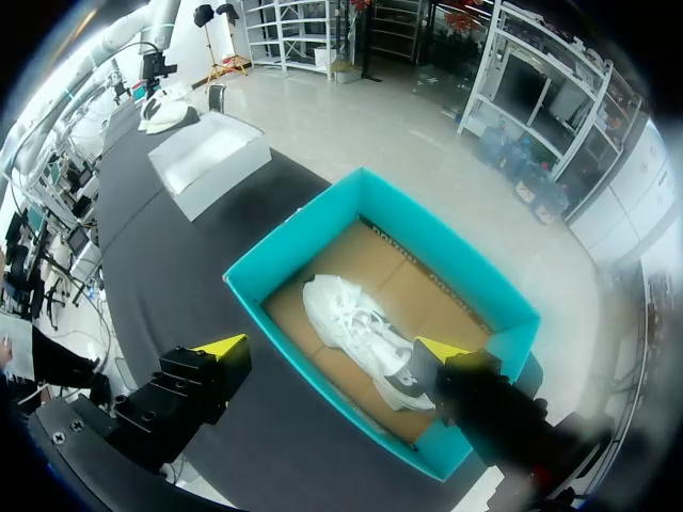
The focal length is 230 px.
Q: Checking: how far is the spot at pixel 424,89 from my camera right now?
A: Approximately 249.4 centimeters.
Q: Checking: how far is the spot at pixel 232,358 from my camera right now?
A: Approximately 8.5 centimeters.
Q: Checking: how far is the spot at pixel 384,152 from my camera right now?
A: Approximately 177.0 centimeters.
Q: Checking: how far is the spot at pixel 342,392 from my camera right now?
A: Approximately 33.8 centimeters.
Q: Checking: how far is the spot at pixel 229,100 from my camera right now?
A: Approximately 247.5 centimeters.
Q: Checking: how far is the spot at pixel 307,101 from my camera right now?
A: Approximately 224.4 centimeters.
